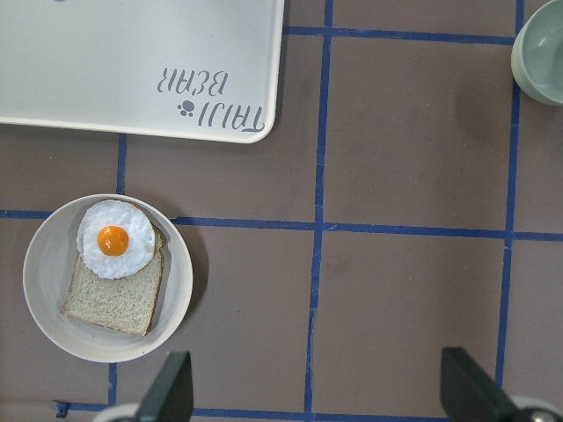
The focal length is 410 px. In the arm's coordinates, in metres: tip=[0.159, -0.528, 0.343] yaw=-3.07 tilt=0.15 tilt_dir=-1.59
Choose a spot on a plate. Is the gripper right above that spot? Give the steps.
Plate: pixel (51, 255)
Where the gripper would land: (291, 268)
Offset right in the image ~ -0.288 m
Offset up in the image ~ 0.024 m
Image right, in the arm's axes = (cos(yaw), sin(yaw)) = (cos(-3.07), sin(-3.07)) = (-0.997, -0.072)
Image up, in the arm's axes = (-sin(yaw), cos(yaw)) = (0.072, -0.997)
Move = offset right * image right + offset up * image up = -0.288 * (-0.997, -0.072) + 0.024 * (0.072, -0.997) = (0.289, -0.003) m
Goal = tip + move = (0.159, -0.528) + (0.289, -0.003) = (0.448, -0.531) m
Distance to move = sqrt(0.289**2 + (-0.003)**2) = 0.289 m
Lined up (within 0.02 m)? 0.289 >= 0.02, so no
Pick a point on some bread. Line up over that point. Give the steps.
Bread: pixel (120, 303)
Where the gripper would land: (291, 268)
Offset right in the image ~ -0.205 m
Offset up in the image ~ -0.035 m
Image right, in the arm's axes = (cos(yaw), sin(yaw)) = (cos(-3.07), sin(-3.07)) = (-0.997, -0.072)
Image up, in the arm's axes = (-sin(yaw), cos(yaw)) = (0.072, -0.997)
Move = offset right * image right + offset up * image up = -0.205 * (-0.997, -0.072) + (-0.035) * (0.072, -0.997) = (0.202, 0.050) m
Goal = tip + move = (0.159, -0.528) + (0.202, 0.050) = (0.361, -0.478) m
Distance to move = sqrt(0.202**2 + 0.050**2) = 0.208 m
Lined up to begin with (within 0.02 m)? 0.208 >= 0.02, so no
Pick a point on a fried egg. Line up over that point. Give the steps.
Fried egg: pixel (116, 232)
Where the gripper would land: (291, 268)
Offset right in the image ~ -0.201 m
Offset up in the image ~ 0.050 m
Image right, in the arm's axes = (cos(yaw), sin(yaw)) = (cos(-3.07), sin(-3.07)) = (-0.997, -0.072)
Image up, in the arm's axes = (-sin(yaw), cos(yaw)) = (0.072, -0.997)
Move = offset right * image right + offset up * image up = -0.201 * (-0.997, -0.072) + 0.050 * (0.072, -0.997) = (0.204, -0.035) m
Goal = tip + move = (0.159, -0.528) + (0.204, -0.035) = (0.363, -0.563) m
Distance to move = sqrt(0.204**2 + (-0.035)**2) = 0.207 m
Lined up to begin with (within 0.02 m)? 0.207 >= 0.02, so no
